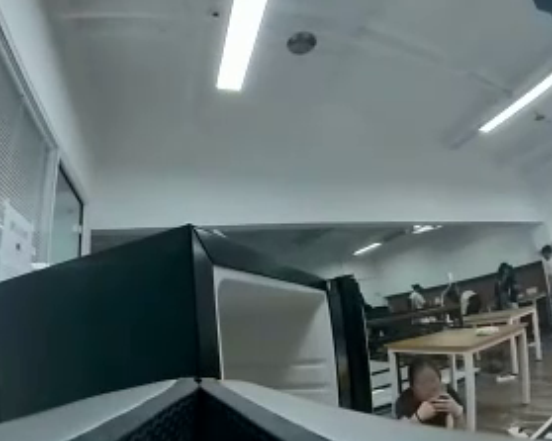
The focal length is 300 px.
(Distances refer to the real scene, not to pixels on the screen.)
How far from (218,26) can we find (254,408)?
2.717 m

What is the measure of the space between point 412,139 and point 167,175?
3278 mm

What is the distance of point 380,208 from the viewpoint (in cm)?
367.5

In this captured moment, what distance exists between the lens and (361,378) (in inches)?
18.77

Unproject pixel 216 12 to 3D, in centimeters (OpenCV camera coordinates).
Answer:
(-39.3, -169.0, 214.1)

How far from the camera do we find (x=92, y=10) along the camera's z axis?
1.760 meters

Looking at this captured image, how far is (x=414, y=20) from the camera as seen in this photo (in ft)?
8.540

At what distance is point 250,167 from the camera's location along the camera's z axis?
3.270 metres

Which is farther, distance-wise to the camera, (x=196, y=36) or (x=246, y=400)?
(x=196, y=36)

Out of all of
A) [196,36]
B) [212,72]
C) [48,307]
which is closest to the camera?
[48,307]

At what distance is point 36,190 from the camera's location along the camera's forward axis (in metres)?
1.312

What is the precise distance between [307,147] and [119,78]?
86.69 inches

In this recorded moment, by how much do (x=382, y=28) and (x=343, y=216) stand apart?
6.414ft

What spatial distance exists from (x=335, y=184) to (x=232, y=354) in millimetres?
3202

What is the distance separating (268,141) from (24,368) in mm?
3425

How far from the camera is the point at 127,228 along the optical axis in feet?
8.482

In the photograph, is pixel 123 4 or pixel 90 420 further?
pixel 123 4

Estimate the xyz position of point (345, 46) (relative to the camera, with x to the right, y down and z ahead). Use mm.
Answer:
(720, -1646, 2738)

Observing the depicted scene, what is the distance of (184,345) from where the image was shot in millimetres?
146

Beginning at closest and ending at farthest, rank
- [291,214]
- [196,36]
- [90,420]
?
1. [90,420]
2. [196,36]
3. [291,214]

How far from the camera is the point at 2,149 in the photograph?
94.4 centimetres

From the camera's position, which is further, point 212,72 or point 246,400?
point 212,72

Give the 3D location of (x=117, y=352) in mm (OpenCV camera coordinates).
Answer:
(-96, 84, 159)
